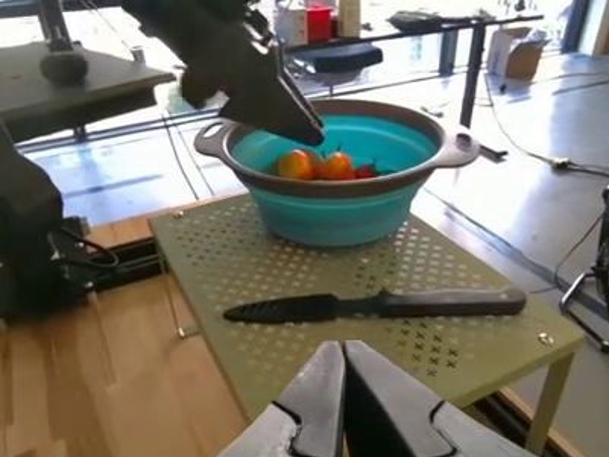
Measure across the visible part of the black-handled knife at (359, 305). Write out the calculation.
Actual span ~ 21.3 cm
Opposite edges: (226, 310), (525, 300)
Apparent span = sqrt((525 - 226)**2 + (310 - 300)**2) = 299 px
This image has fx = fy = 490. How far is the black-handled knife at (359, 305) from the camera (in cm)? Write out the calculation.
Distance = focal length * actual span / apparent span = 490 * 21.3 / 299 = 34.9 cm
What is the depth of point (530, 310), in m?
0.352
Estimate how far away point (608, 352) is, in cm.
168.5
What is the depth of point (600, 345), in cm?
170.5
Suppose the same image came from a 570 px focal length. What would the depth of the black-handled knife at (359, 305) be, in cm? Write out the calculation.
Distance = focal length * actual span / apparent span = 570 * 21.3 / 299 = 40.6 cm
